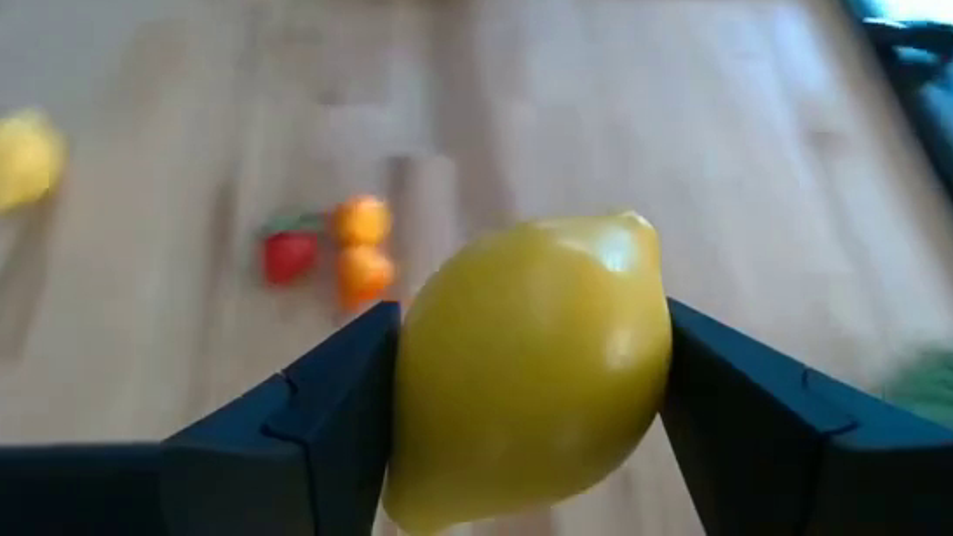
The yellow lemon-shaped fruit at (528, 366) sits 3.2 cm from the gripper's fingertips.
